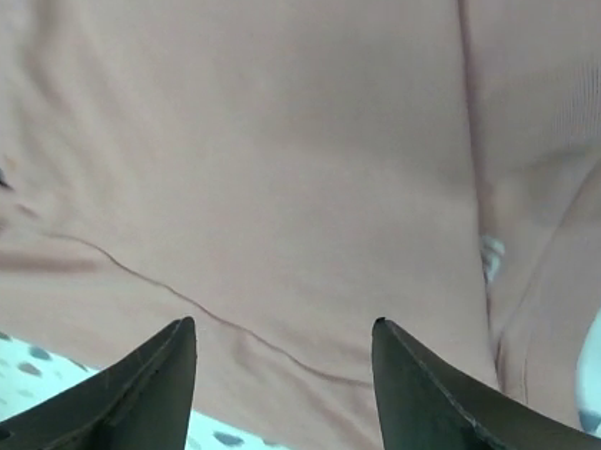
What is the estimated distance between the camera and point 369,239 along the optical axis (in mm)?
211

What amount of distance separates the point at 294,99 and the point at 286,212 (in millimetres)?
45

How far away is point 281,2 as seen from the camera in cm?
17.8

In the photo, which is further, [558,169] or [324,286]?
[324,286]

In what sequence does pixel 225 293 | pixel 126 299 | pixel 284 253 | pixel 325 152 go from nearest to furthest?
pixel 325 152 < pixel 284 253 < pixel 225 293 < pixel 126 299

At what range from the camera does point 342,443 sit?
280 millimetres

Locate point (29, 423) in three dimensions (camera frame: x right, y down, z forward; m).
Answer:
(-0.038, 0.028, 0.076)

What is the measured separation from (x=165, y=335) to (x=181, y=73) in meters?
0.11

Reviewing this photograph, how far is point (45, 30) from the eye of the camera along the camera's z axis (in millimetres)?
214

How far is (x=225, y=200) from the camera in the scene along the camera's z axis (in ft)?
0.74

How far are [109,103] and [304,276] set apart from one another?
4.07 inches

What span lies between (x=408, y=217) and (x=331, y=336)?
0.235 feet

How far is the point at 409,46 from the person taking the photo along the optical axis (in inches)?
6.72

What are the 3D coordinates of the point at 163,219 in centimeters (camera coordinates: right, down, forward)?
(-6.0, -0.2, 24.5)

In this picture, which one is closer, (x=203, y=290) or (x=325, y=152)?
(x=325, y=152)

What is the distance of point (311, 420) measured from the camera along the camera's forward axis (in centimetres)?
27.9

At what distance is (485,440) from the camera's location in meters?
0.07

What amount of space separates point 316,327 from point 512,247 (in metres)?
0.09

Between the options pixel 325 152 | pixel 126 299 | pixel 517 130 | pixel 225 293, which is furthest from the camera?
pixel 126 299

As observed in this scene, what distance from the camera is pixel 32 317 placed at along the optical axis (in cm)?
32.9

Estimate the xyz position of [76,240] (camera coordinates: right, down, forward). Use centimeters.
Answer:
(-11.1, 0.8, 27.6)

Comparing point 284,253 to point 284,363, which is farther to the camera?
point 284,363

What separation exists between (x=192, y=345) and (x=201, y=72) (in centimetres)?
10.5
